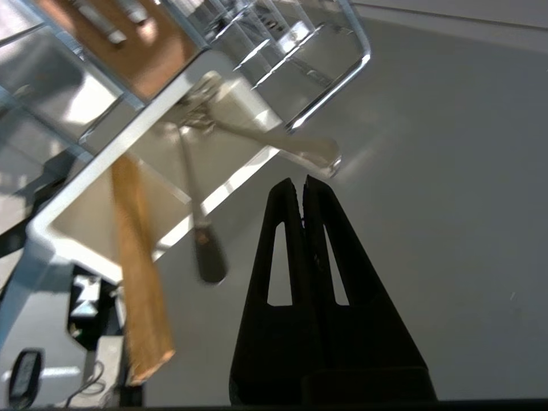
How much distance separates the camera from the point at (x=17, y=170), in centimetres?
74.1 centimetres.

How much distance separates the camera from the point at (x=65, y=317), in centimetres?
66.1 centimetres.

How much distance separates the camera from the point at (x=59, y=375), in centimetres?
71.6 centimetres.

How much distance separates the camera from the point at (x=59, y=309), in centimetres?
64.5 centimetres.

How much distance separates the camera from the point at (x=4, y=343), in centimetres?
64.0 centimetres.

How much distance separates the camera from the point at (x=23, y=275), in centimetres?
60.0 centimetres.

